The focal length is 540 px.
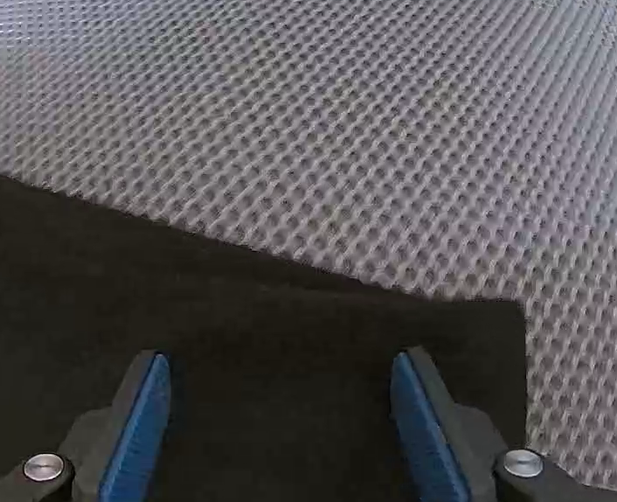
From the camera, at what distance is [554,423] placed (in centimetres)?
12.7

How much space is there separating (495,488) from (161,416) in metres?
0.068

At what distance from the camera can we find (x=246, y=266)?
0.143 m

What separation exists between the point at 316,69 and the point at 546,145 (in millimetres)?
83

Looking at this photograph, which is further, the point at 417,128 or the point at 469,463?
the point at 417,128

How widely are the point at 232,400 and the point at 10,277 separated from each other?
75 millimetres

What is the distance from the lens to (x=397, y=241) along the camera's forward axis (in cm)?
15.0

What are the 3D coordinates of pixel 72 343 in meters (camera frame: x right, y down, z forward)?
(-0.061, 0.025, 0.130)

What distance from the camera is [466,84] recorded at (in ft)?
0.581

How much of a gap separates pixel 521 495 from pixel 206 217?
114 mm

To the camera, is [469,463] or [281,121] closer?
[469,463]

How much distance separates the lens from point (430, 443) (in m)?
0.092

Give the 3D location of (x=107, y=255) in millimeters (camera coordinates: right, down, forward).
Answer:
(-56, 2, 142)

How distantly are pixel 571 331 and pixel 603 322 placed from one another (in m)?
0.013

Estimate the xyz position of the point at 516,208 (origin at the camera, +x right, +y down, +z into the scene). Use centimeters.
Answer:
(6.4, -1.2, 15.6)

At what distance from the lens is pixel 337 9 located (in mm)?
195

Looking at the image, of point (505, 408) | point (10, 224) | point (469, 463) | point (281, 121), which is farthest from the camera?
point (281, 121)

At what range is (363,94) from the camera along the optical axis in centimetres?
17.5

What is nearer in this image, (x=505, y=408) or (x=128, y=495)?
(x=128, y=495)

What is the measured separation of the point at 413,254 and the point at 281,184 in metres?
0.044

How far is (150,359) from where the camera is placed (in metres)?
0.109

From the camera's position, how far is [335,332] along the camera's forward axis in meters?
0.130

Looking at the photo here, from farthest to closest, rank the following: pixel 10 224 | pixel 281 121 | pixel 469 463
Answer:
pixel 281 121
pixel 10 224
pixel 469 463
